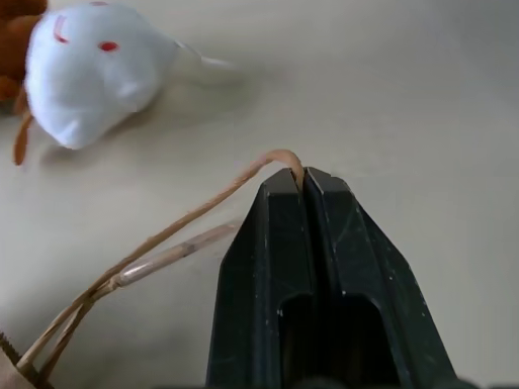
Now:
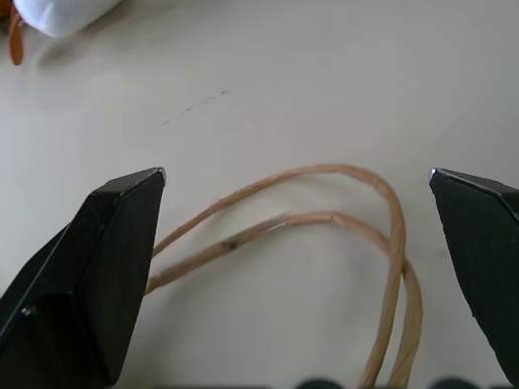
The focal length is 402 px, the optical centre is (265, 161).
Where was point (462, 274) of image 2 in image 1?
on the gripper
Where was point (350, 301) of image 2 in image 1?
out of view
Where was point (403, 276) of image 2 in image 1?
out of view
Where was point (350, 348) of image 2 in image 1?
out of view
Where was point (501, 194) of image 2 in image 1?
on the gripper
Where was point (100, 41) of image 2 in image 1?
[118, 150]
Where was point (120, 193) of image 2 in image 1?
on the gripper
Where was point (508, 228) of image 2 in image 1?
on the gripper
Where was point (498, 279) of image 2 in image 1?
on the gripper
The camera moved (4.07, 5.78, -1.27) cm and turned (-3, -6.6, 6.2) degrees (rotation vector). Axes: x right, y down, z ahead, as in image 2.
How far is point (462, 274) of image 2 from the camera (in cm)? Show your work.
Match in image 1: it moves with the camera, so can't triangulate
Depth ~ 8.7 cm
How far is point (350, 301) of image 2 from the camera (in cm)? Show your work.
Match in image 1: out of view, so can't triangulate
Depth ~ 11.4 cm
